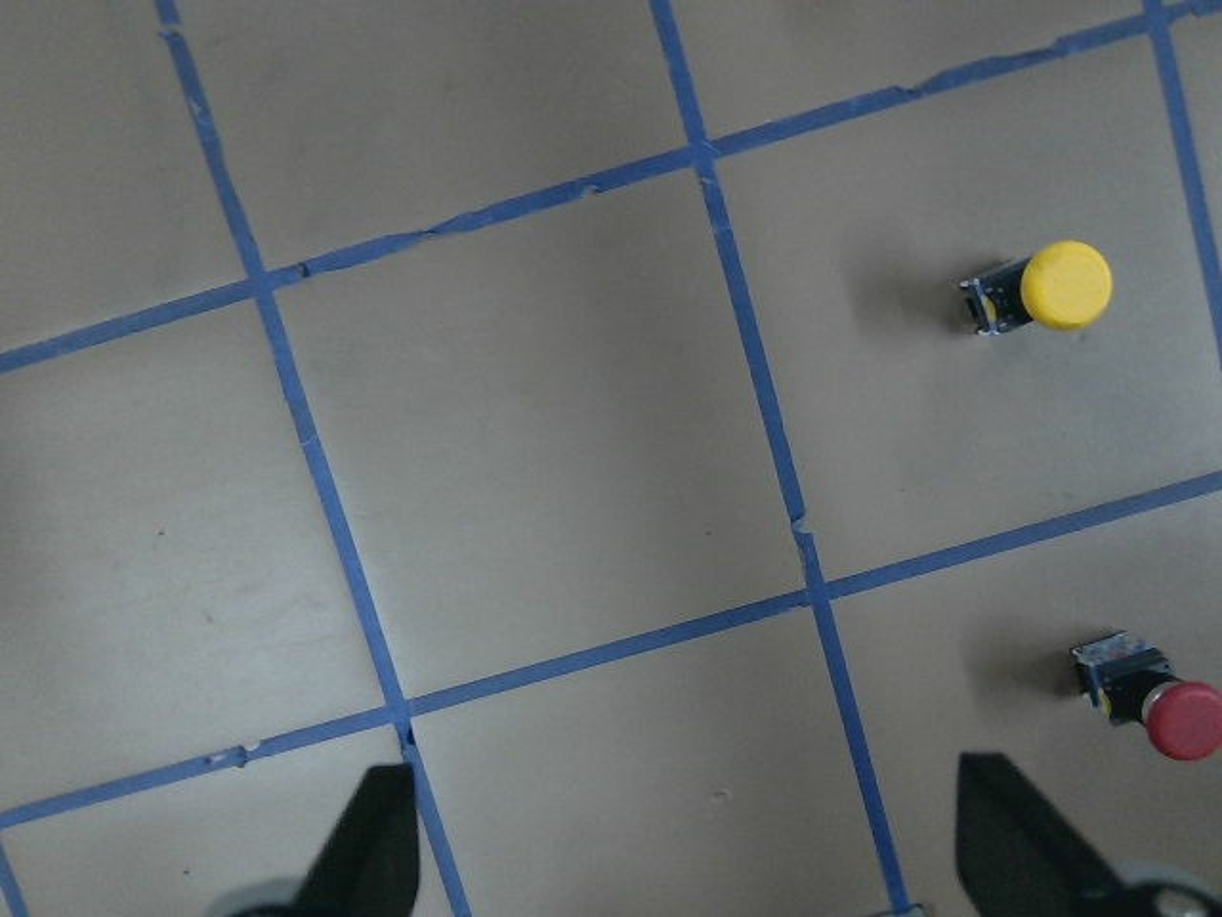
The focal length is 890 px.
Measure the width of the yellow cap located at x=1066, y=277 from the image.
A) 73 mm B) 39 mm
B
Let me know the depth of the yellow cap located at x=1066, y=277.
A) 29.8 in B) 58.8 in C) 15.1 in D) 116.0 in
C
